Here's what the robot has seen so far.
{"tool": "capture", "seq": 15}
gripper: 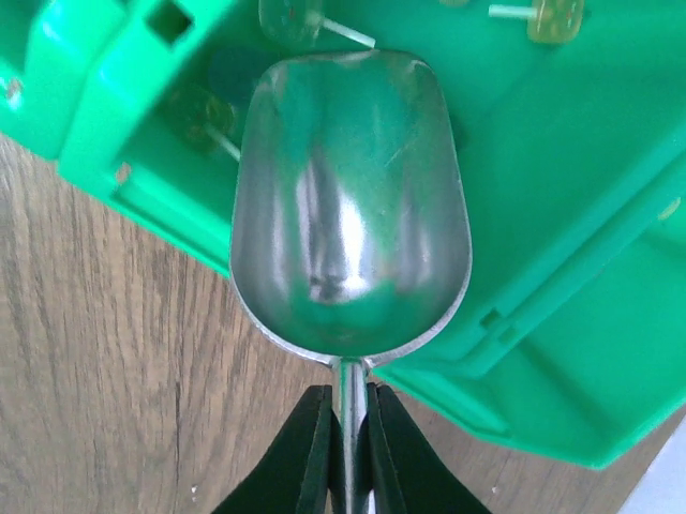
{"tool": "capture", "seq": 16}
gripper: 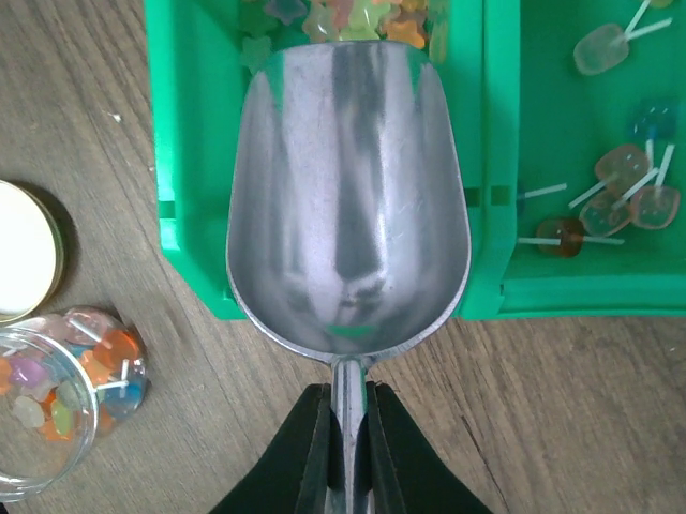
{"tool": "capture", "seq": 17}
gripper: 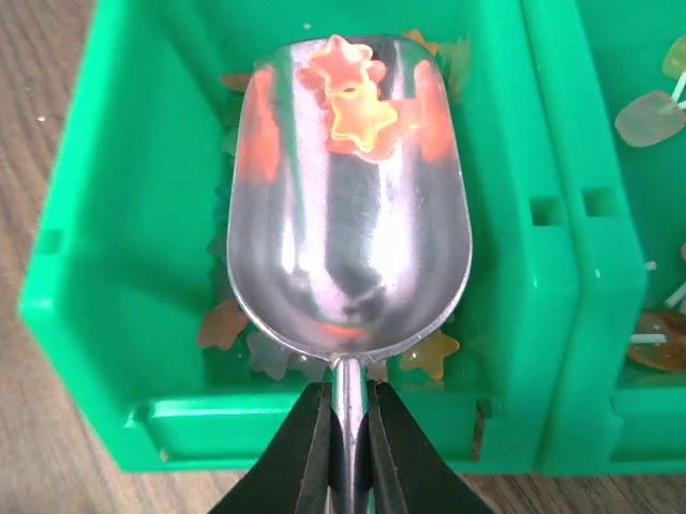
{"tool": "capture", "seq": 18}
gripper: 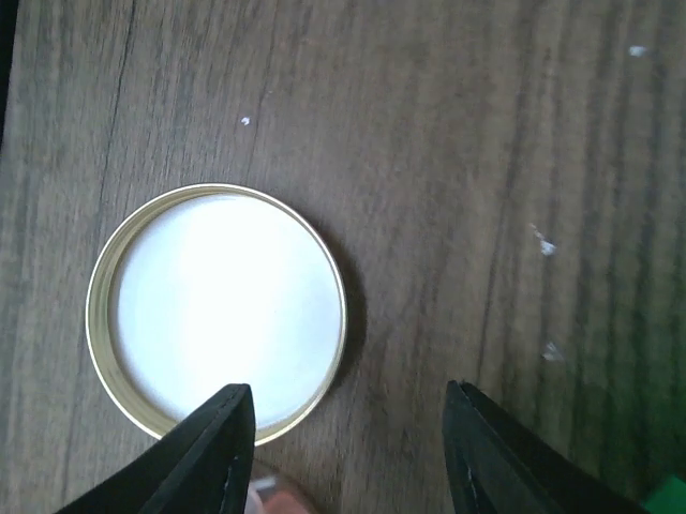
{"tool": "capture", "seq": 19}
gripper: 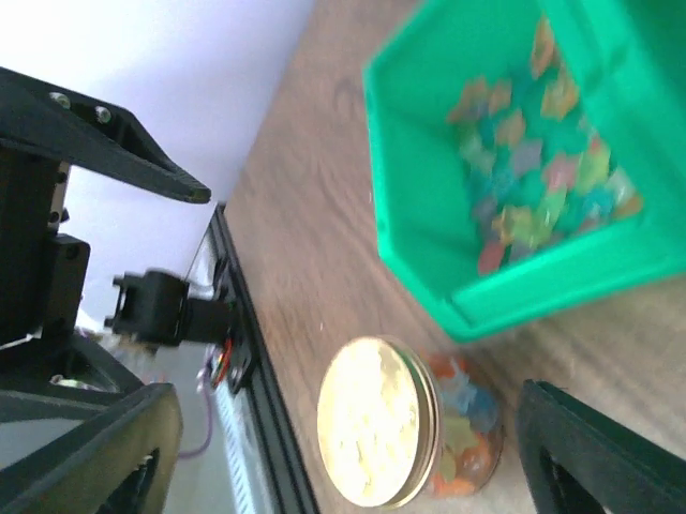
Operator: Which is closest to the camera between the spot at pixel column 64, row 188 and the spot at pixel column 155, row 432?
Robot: the spot at pixel column 155, row 432
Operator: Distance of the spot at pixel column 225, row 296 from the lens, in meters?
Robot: 0.600 meters
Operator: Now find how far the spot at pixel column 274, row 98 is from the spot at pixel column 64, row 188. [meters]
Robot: 0.518 meters
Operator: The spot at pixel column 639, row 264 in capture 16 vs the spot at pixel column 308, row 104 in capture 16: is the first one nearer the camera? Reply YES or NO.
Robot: NO
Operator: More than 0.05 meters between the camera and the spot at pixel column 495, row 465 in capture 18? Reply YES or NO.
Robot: YES
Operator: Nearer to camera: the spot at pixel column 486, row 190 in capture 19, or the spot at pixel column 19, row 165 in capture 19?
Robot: the spot at pixel column 19, row 165 in capture 19
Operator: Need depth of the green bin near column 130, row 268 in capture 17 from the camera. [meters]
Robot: 0.118 meters
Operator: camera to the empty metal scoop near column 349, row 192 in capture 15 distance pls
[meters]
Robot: 0.095 meters
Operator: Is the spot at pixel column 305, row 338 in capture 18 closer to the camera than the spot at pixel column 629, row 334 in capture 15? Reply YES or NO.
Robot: YES
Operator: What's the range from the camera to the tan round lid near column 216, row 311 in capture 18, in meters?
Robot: 0.142 meters
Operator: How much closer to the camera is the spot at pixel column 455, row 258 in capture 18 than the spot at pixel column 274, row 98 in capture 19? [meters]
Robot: 0.529 meters
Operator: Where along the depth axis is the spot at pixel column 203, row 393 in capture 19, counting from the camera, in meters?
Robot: 0.607 meters
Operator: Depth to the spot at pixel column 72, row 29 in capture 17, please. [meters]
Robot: 0.235 meters
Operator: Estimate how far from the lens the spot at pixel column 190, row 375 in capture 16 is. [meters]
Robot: 0.252 meters
